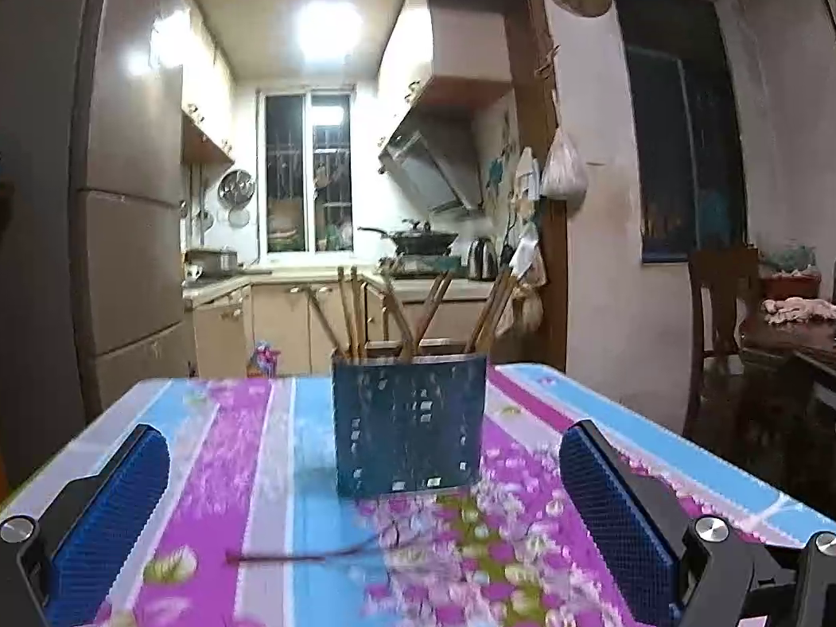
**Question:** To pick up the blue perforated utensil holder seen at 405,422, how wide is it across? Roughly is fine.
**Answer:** 14 cm

